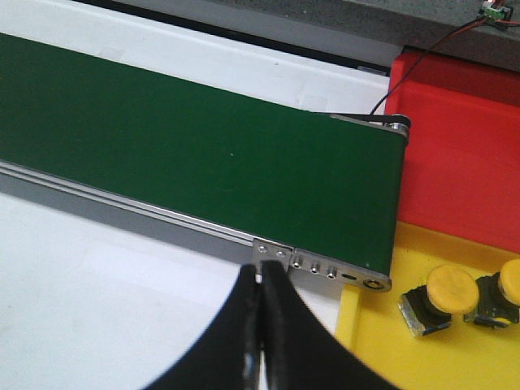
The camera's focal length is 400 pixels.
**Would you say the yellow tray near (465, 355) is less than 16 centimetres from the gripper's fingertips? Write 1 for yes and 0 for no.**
0

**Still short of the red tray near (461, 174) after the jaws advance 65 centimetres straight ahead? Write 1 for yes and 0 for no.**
0

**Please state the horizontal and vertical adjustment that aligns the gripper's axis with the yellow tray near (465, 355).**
17.5 centimetres right, 18.9 centimetres down

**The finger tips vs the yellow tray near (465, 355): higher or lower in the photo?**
higher

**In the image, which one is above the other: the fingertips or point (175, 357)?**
the fingertips

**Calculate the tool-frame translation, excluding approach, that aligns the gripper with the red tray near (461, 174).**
22.3 centimetres right, 7.6 centimetres down

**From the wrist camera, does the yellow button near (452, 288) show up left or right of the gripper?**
right

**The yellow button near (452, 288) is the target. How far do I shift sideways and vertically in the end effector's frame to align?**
14.2 centimetres right, 10.9 centimetres down

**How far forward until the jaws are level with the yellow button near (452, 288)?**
approx. 16.1 centimetres

